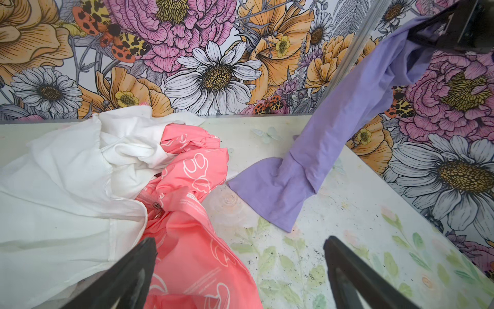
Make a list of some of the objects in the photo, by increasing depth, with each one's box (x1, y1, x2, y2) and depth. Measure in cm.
1. pink cloth: [136, 125, 263, 309], 17.4 cm
2. white cloth: [0, 106, 204, 309], 21.9 cm
3. pink cloth: [161, 124, 220, 154], 31.8 cm

